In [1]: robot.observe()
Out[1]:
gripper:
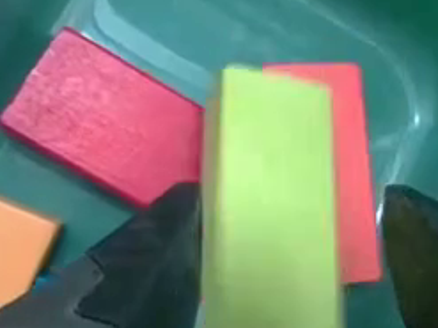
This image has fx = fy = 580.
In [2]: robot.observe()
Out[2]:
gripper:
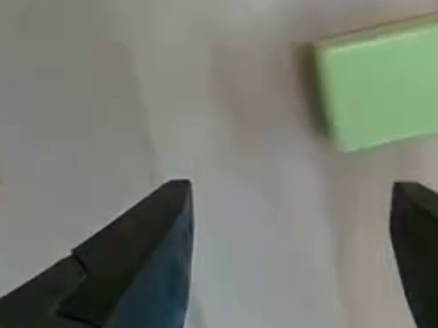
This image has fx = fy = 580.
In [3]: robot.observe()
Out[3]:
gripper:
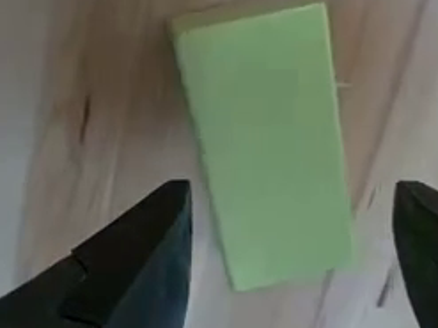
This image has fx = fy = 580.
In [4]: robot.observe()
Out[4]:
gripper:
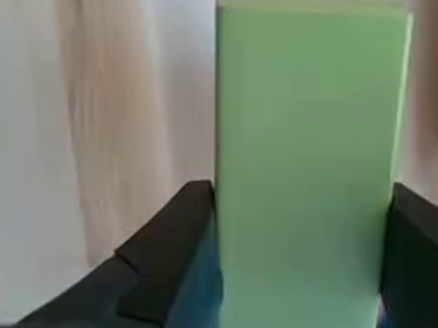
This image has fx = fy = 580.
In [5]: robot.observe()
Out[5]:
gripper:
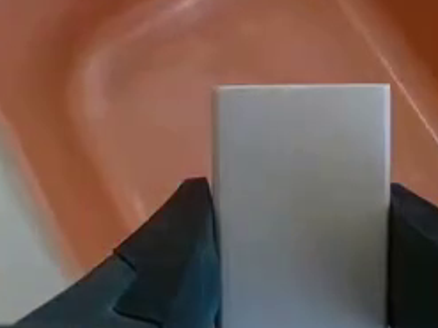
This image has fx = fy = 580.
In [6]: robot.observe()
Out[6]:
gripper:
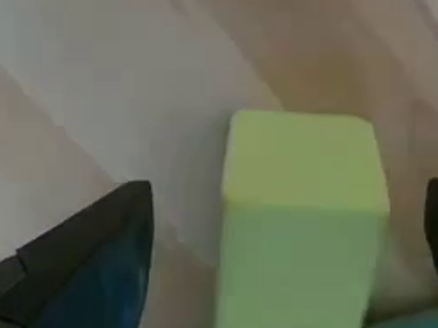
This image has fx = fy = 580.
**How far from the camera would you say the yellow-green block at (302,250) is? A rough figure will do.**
Roughly 10 cm.

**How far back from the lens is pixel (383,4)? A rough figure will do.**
Roughly 11 cm.

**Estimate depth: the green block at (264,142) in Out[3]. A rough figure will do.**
Roughly 11 cm.

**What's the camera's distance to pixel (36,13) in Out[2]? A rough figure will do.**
Roughly 15 cm.

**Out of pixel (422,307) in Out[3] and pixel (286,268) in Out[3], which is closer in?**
Pixel (422,307) in Out[3].

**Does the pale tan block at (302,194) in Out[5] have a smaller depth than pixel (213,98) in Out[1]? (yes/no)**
Yes.

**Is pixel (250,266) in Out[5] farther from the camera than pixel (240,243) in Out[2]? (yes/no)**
No.

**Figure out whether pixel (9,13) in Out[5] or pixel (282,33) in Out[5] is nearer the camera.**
Pixel (9,13) in Out[5].

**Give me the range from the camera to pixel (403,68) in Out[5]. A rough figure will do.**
Roughly 21 cm.

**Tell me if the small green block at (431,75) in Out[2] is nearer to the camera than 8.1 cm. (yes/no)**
No.

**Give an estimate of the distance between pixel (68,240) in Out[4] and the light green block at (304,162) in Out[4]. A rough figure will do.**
Roughly 21 cm.

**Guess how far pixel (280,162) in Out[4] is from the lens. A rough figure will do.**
Roughly 9 cm.

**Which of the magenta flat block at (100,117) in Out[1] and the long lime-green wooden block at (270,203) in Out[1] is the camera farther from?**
The magenta flat block.

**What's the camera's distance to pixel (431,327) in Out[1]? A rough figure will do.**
Roughly 9 cm.

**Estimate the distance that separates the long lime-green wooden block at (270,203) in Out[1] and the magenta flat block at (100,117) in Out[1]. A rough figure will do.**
Roughly 5 cm.

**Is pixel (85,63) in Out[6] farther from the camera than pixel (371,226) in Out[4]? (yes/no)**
Yes.

